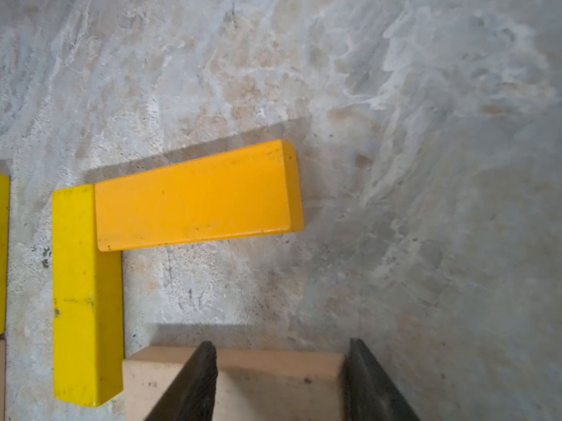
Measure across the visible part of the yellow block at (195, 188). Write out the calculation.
Real size ≈ 2.8 cm
Edges: (193, 160), (201, 240)
Apparent size = √((201 − 193)² + (240 − 160)²) = 80 px
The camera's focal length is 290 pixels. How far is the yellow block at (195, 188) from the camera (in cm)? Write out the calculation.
Depth = focal length × real size ÷ apparent size = 290 × 2.8 ÷ 80 = 10.2 cm
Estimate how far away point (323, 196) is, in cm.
10.8
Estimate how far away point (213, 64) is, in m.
0.129
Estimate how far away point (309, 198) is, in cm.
10.9
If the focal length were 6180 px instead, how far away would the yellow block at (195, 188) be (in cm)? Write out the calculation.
Depth = focal length × real size ÷ apparent size = 6180 × 2.8 ÷ 80 = 216.3 cm
